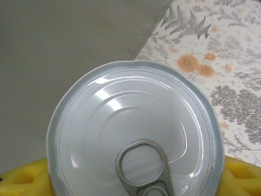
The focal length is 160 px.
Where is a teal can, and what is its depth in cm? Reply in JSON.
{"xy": [134, 122], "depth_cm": 7.4}
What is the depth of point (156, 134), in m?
0.07
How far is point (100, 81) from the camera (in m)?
0.08
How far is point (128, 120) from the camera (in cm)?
7.5
